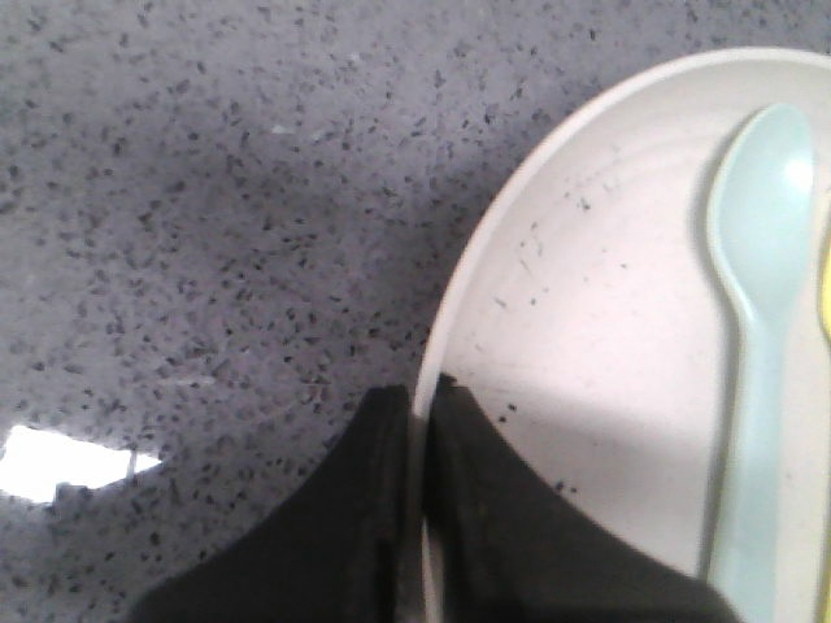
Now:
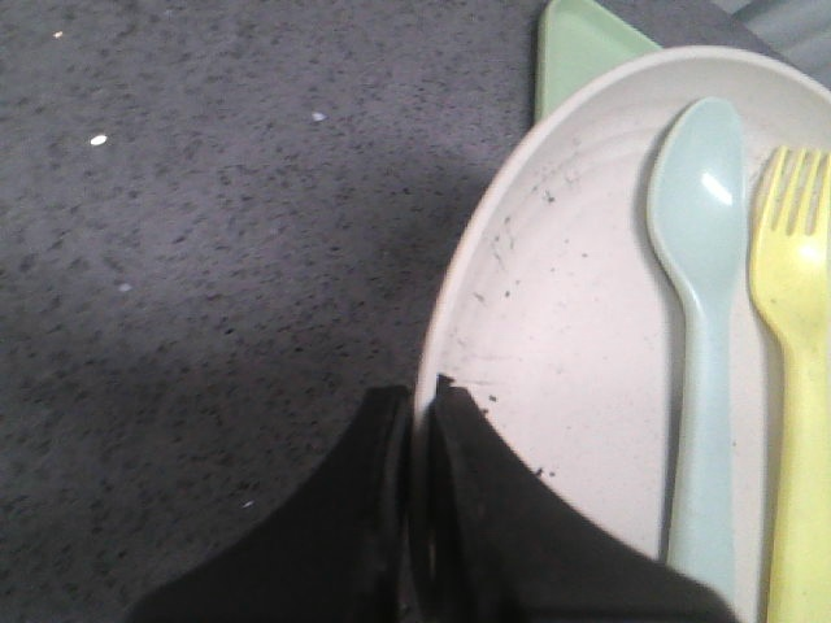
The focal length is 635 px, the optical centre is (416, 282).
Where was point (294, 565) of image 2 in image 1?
on the gripper
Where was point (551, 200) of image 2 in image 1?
moved
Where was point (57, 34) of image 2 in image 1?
out of view
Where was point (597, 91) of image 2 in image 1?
moved
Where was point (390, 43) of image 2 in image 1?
out of view
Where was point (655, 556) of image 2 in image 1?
out of view
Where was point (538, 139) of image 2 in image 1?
moved
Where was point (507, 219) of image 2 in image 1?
moved
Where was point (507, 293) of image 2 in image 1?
moved
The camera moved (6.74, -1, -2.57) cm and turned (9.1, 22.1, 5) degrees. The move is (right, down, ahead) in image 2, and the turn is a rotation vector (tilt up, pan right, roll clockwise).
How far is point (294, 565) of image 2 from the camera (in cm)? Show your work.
In image 1: it moves with the camera, so can't triangulate
Depth: about 6.3 cm
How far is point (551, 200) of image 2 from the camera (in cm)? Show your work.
In image 1: it moved, so can't triangulate
Depth: about 16.0 cm
